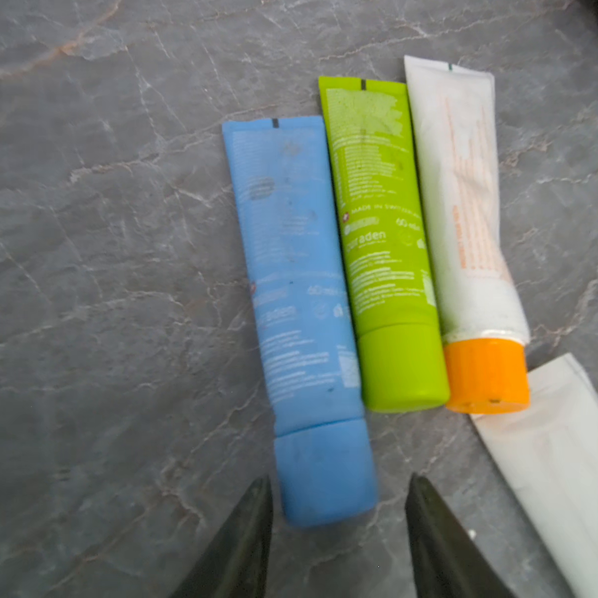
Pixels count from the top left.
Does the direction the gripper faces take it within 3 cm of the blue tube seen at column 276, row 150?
No.
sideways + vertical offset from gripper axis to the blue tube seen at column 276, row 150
Left 2.6 cm / up 7.7 cm.
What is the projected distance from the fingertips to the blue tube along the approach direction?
About 9.1 cm.
